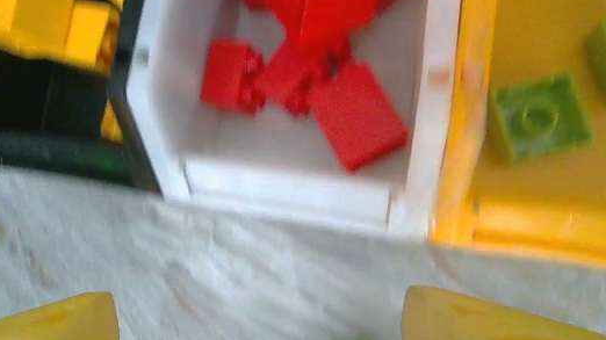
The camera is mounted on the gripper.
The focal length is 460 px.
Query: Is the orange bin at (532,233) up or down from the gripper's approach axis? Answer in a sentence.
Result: To aim directly at the orange bin at (532,233), the end effector must shift, in its own frame, down.
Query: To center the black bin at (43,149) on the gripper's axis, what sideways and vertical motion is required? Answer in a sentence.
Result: To center the black bin at (43,149) on the tool axis, the gripper moves 0.111m left and 0.033m down.
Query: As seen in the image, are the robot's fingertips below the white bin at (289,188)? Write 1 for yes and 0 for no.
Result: 1.
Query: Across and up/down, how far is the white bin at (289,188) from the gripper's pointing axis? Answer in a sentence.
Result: To center the white bin at (289,188) on the tool axis, the gripper moves 0.014m right and 0.030m down.
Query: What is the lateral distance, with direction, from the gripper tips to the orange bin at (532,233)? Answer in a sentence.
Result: I need to move sideways to line up with the orange bin at (532,233), and the move is 0.103m right.
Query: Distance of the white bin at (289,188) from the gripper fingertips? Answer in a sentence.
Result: From the end effector fingertips to the white bin at (289,188) it is 0.104m.
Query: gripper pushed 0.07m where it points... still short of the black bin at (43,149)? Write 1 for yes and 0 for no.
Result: 1
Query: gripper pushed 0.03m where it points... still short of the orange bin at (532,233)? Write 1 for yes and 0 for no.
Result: 1
